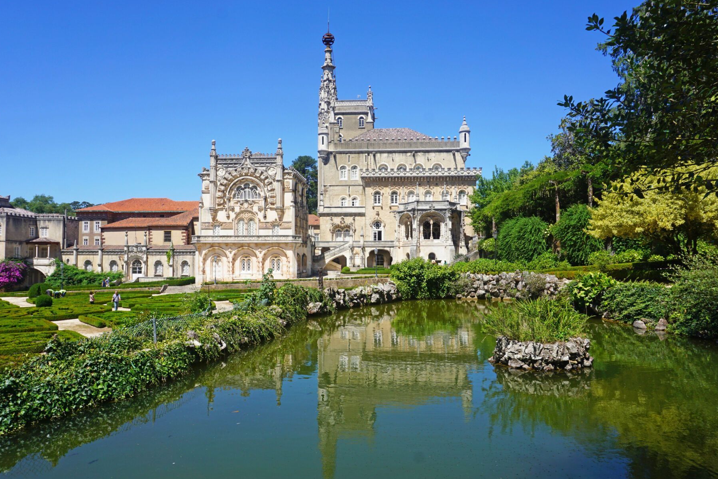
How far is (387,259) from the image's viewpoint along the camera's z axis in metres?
49.8

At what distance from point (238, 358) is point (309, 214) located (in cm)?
4793

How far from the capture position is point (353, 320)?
24353mm

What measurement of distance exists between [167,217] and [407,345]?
40.9 metres

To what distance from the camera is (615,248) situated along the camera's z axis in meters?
31.8

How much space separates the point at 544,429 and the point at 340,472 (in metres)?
4.22

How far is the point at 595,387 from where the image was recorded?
12.1 metres

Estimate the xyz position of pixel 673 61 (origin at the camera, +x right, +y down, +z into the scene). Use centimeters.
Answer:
(406, -229, 650)

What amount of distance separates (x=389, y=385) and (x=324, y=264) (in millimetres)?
34412

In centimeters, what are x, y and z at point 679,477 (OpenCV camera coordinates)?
(469, 349, 738)

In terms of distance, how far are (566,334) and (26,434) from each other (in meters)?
12.9

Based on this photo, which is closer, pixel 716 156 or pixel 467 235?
pixel 716 156

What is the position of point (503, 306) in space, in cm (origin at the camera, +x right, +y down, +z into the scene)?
(452, 210, 1574)

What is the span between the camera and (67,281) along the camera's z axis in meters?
43.2

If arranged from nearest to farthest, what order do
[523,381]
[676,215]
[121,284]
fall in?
[523,381], [676,215], [121,284]

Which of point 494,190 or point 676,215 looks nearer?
point 676,215

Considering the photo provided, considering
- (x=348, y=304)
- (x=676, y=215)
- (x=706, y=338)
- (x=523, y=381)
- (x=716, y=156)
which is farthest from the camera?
(x=348, y=304)

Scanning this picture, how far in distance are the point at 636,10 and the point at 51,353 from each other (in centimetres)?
3134

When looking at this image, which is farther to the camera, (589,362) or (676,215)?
(676,215)

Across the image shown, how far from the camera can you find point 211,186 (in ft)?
139

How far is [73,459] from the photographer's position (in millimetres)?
8252

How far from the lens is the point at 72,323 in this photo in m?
19.2

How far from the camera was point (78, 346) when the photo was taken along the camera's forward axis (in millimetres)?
11500
